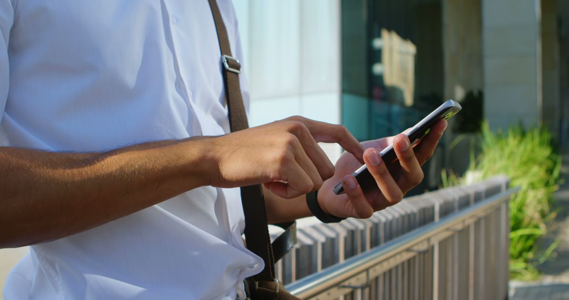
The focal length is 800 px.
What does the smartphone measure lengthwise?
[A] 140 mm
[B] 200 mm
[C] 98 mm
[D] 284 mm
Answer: A
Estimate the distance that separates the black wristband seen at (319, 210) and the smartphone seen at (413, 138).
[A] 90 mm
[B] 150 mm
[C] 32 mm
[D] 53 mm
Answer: B
